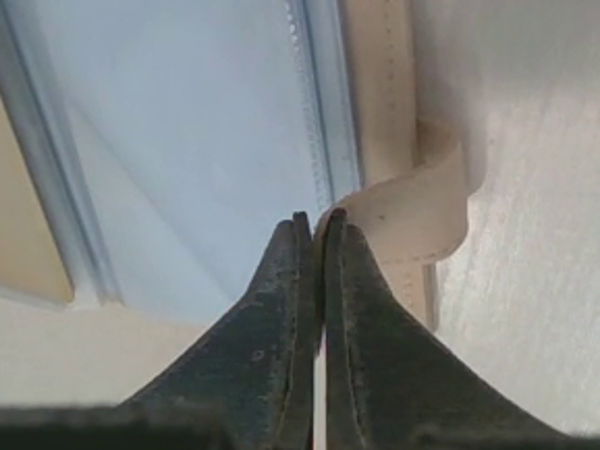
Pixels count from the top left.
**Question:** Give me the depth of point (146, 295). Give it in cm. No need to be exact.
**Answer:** About 21 cm.

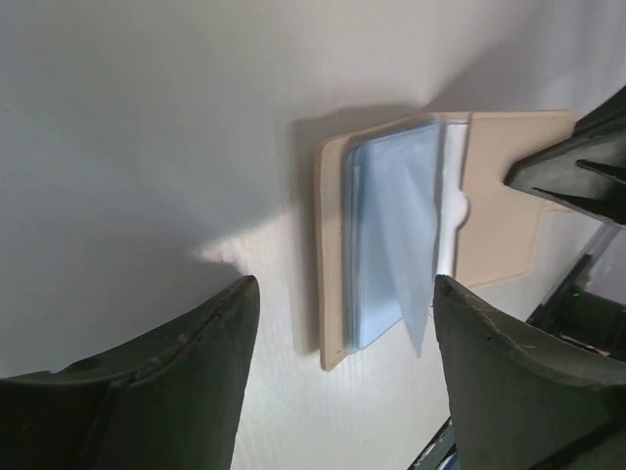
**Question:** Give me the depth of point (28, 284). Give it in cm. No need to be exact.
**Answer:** About 11 cm.

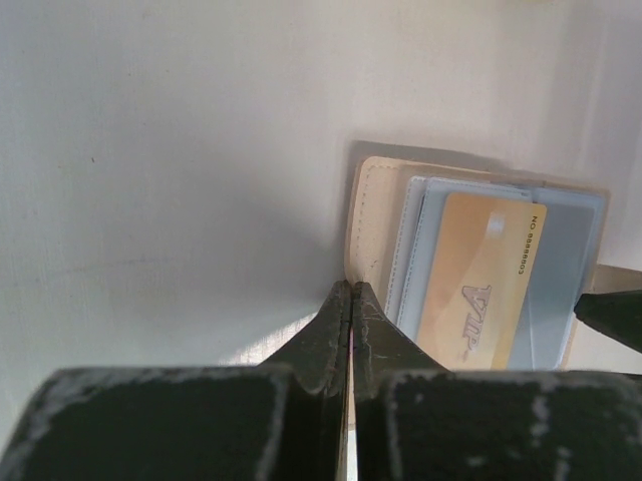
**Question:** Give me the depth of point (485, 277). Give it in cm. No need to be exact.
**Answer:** About 17 cm.

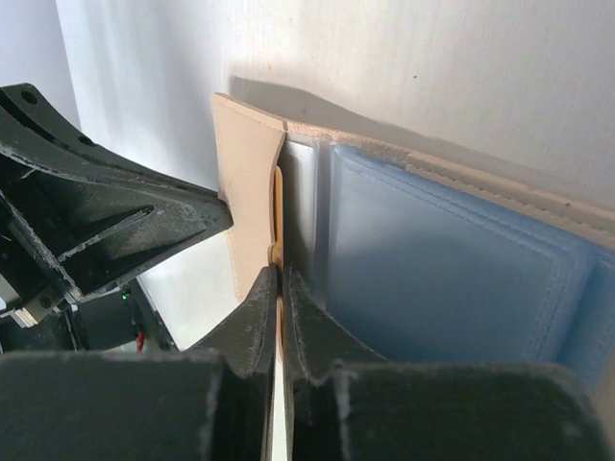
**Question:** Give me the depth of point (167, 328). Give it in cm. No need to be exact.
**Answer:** About 40 cm.

